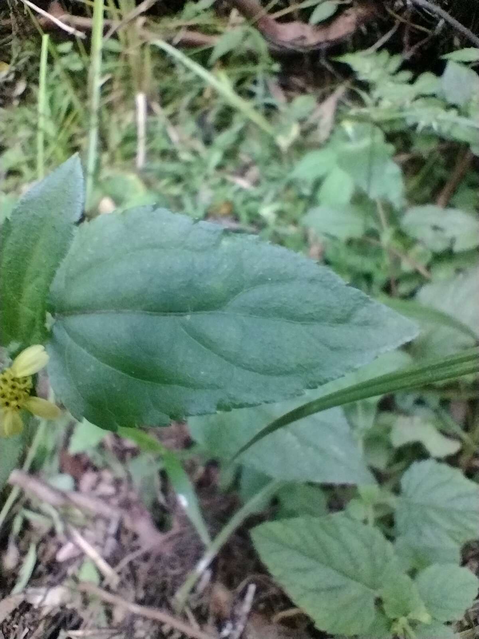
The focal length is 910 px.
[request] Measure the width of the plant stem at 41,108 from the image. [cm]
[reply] Best guess: 0.4 cm.
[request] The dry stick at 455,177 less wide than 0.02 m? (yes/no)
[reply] yes
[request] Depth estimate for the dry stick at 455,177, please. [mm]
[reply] Close to 564 mm.
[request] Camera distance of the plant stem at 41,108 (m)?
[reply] Its depth is about 0.494 m.
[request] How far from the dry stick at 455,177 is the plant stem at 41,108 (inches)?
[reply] It comes to 10.0 in.
